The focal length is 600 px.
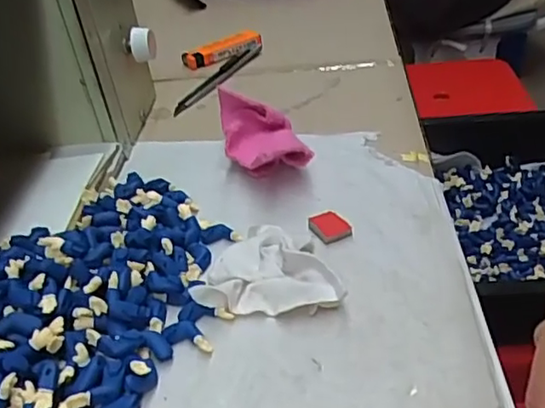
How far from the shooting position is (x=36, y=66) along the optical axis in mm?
414

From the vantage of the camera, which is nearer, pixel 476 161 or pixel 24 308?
pixel 24 308

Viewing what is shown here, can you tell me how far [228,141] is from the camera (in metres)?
0.411

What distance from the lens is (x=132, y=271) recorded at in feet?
1.053

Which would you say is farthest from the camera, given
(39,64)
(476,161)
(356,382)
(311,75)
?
(476,161)

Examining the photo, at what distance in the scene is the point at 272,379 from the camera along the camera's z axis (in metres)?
0.277

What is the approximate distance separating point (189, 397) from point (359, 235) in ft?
0.442

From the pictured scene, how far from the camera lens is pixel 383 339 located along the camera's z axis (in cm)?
29.0

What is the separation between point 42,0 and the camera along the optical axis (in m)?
0.384

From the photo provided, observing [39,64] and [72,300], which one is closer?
[72,300]

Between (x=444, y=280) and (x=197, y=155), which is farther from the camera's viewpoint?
(x=197, y=155)

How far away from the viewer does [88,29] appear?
39.5cm

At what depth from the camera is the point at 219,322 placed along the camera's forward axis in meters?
0.312

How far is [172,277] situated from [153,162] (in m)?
0.147

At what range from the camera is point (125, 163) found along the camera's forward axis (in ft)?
1.458

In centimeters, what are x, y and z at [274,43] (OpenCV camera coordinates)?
(0.3, -20.9, 78.4)

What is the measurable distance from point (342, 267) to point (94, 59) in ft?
0.722

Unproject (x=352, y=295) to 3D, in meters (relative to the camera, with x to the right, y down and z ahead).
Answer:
(0.041, 0.047, 0.312)

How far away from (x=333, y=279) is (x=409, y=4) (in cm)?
93.9

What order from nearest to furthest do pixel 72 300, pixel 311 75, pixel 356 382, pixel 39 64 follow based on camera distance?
pixel 356 382, pixel 72 300, pixel 39 64, pixel 311 75

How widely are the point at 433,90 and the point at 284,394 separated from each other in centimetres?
82.9

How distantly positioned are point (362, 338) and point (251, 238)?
89 millimetres

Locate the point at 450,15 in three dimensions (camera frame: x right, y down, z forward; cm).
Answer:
(33.8, -35.9, 113.7)
